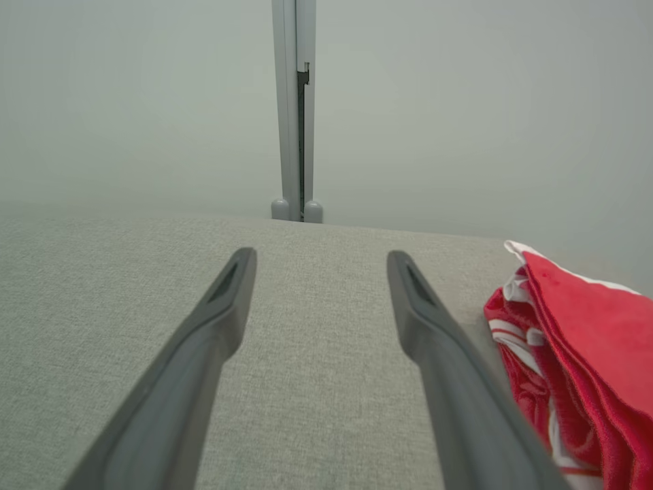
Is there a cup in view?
No, there isn't.

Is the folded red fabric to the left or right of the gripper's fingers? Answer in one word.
Right

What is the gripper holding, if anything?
The gripper is open and isn't holding anything.

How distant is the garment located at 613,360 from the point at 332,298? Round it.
roughly 19 centimeters

